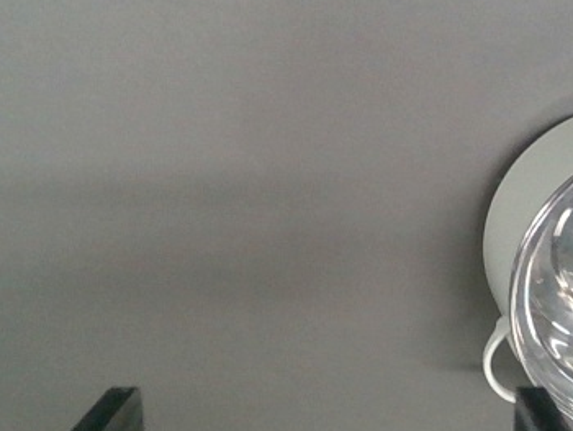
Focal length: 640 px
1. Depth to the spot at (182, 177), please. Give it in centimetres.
59.7 centimetres from the camera.
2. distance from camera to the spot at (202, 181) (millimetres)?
It's 596 millimetres away.
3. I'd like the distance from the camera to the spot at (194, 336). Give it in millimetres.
Approximately 652 millimetres.
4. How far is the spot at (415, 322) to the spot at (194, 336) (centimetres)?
It comes to 22.0 centimetres.
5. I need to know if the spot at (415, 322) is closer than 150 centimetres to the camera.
yes
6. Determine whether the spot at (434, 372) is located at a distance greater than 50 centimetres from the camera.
yes
